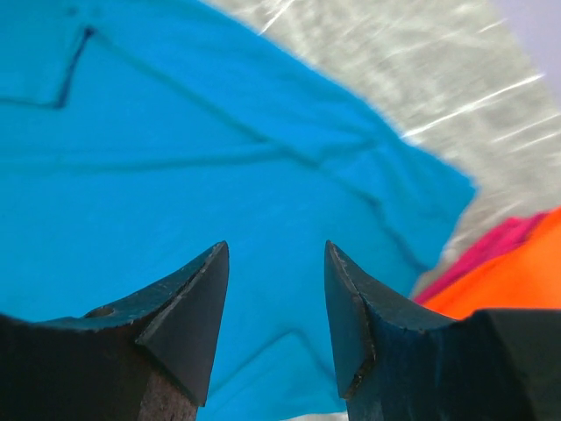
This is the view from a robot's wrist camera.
Question: Euclidean distance, fingertips → the teal cloth at (191, 138)?
Answer: 18.7 centimetres

Question: How far does the arm still need to advance before the fingertips are even with the orange t-shirt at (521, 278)?
Answer: 6.4 centimetres

